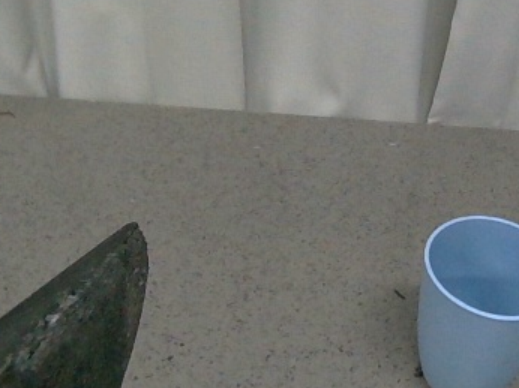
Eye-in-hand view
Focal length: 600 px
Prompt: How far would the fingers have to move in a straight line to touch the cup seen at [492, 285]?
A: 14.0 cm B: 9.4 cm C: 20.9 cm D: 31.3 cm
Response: D

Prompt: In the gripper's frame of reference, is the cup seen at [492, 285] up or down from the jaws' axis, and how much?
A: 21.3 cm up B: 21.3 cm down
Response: B

